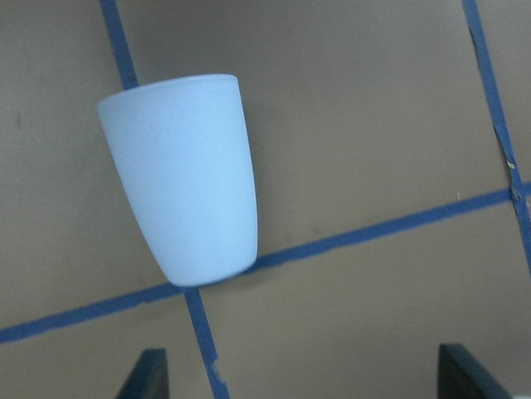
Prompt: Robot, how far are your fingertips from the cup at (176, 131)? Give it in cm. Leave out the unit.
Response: 13.6

